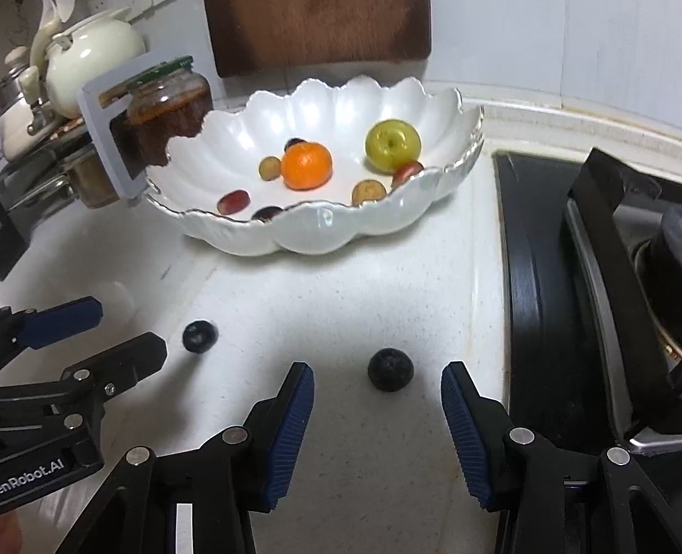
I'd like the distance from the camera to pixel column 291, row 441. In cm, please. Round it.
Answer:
Roughly 8 cm.
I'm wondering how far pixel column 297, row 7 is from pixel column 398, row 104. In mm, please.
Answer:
Roughly 162 mm.
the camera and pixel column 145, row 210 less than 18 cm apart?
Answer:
No.
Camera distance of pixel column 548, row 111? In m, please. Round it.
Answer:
Roughly 0.30 m.
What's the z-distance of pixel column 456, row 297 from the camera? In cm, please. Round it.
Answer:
Roughly 20 cm.
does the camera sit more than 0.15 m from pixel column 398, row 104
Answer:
Yes.
